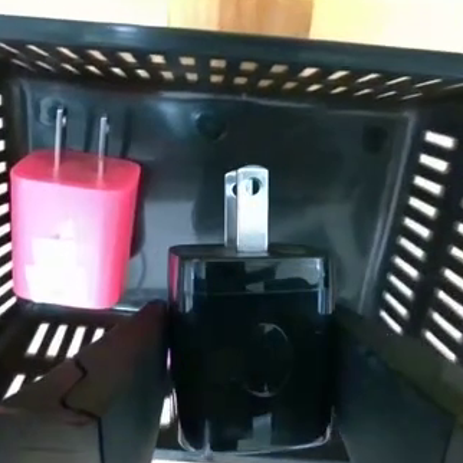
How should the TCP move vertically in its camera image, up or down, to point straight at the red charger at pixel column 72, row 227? Up.
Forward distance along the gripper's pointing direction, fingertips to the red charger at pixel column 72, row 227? 2.6 cm.
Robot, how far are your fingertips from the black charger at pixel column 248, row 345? 2.2 cm.
